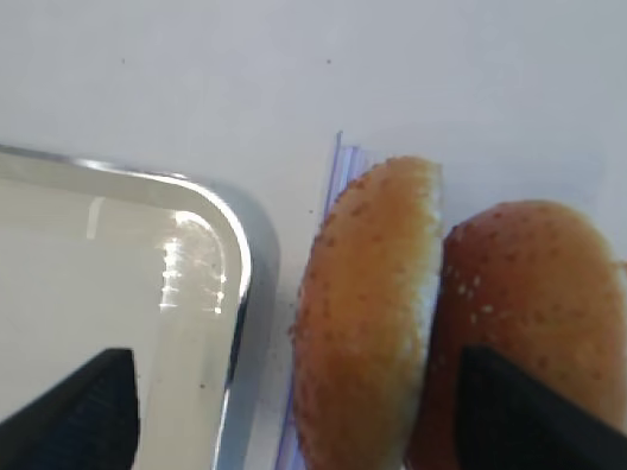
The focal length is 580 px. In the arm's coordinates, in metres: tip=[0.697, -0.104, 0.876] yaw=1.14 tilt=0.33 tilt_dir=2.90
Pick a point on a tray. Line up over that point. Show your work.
Tray: at (54, 260)
Spot straight below the gripper: (297, 384)
Error right in the image ≈ -0.091 m
Error up in the image ≈ 0.022 m
Image right, in the arm's axes = (cos(yaw), sin(yaw)) = (cos(1.14), sin(1.14)) = (0.418, 0.909)
Image up, in the arm's axes = (-sin(yaw), cos(yaw)) = (-0.909, 0.418)
Move = error right · image right + error up · image up = -0.091 · (0.418, 0.909) + 0.022 · (-0.909, 0.418) = (-0.058, -0.074) m
Goal = tip + move = (0.697, -0.104) + (-0.058, -0.074) = (0.639, -0.178) m
Length of the move = √((-0.058)² + (-0.074)²) = 0.094 m
Already lined up (within 0.02 m)? 0.094 ≥ 0.02, so no
